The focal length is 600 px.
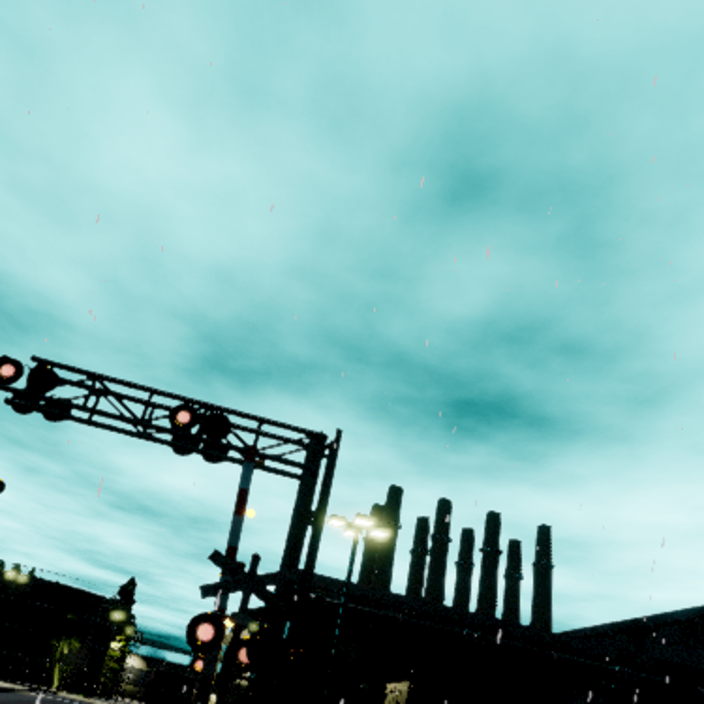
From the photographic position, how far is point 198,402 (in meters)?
14.5

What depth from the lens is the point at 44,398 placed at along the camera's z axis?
13616 mm

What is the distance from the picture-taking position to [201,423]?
13868mm

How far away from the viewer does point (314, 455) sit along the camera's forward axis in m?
14.8

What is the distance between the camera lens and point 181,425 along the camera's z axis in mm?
13706

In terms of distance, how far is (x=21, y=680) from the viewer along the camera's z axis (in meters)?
64.1

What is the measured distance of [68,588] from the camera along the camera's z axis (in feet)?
233

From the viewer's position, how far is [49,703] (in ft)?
140
